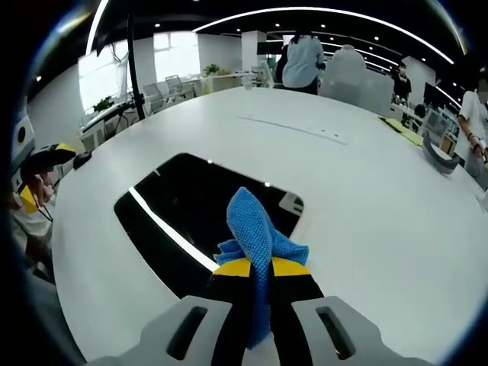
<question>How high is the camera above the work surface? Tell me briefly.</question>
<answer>It's 14.0 cm up.</answer>
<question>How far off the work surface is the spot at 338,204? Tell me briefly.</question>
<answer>It's 0.0 cm up.</answer>
